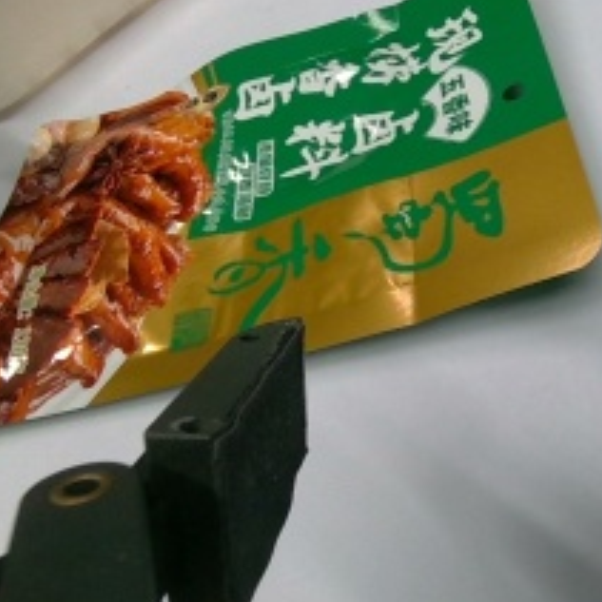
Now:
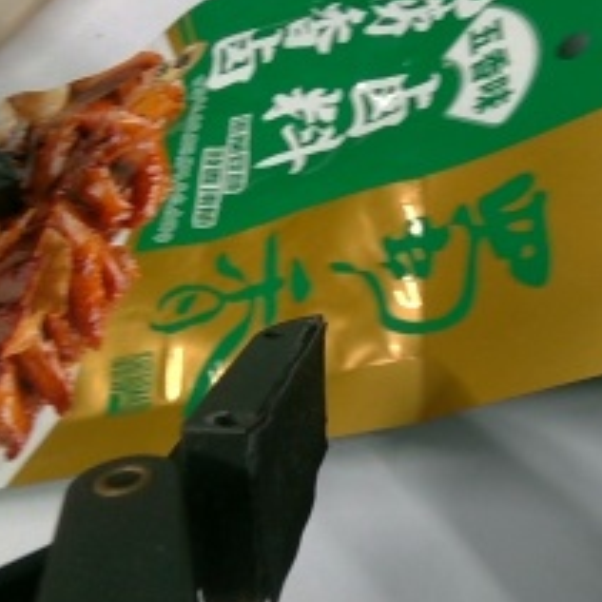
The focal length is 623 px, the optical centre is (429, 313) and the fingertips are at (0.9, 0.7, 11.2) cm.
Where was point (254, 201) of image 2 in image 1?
[281, 199]
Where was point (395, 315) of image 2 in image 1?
[394, 261]
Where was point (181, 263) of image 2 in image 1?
[227, 246]
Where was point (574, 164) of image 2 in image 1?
[517, 164]
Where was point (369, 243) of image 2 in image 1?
[372, 219]
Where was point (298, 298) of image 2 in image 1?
[320, 258]
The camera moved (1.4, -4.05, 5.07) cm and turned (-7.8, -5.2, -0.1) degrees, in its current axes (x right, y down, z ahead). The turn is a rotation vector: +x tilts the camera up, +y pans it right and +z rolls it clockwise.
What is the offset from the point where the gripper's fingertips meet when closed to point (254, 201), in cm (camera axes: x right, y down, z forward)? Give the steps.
Match in image 1: (281, 199)
Lens distortion: small
Corrected for the turn = (281, 199) rotated by (7.8, 5.2, 0.1) degrees = (336, 111)
Shift in y = 111 - 201 = -90 px
Pixels from centre = 111 - 313 = -202 px
Depth = (focal length × move down - pixels from centre × move ahead) / shift = (623 × (-4.05) - (-202) × 5.07) / (-90) = (-2523.15 - (-1024.14)) / (-90) = -1499.01 / (-90) = 16.7 cm
Right of the camera = (x - centre x) × depth / focal length = (254 - 429) × 16.7 / 623 = -4.7 cm
Down from the camera = (y - centre y) × depth / focal length = (201 - 313) × 16.7 / 623 = -3.0 cm
From the fingertips = (right, down, depth) - fingertips = (-4.7, -3.0, 16.7) - (0.9, 0.7, 11.2) = (-5.6, -3.7, 5.5) cm
Would closing now pinch that exact spot? no
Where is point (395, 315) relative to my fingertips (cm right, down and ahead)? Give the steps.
Match in image 1: (394, 261)
Lens distortion: small
Corrected for the turn = (394, 261) rotated by (7.8, 5.2, 0.1) degrees = (451, 174)
Shift in y = 174 - 315 = -141 px
Pixels from centre = 174 - 313 = -139 px
Depth = (focal length × move down - pixels from centre × move ahead) / shift = (623 × (-4.05) - (-139) × 5.07) / (-141) = (-2523.15 - (-704.73)) / (-141) = -1818.42 / (-141) = 12.9 cm
Right of the camera = (x - centre x) × depth / focal length = (395 - 429) × 12.9 / 623 = -0.7 cm
Down from the camera = (y - centre y) × depth / focal length = (315 - 313) × 12.9 / 623 = 0.0 cm
From the fingertips = (right, down, depth) - fingertips = (-0.7, 0.0, 12.9) - (0.9, 0.7, 11.2) = (-1.6, -0.7, 1.7) cm
Would closing now pinch that exact spot? no
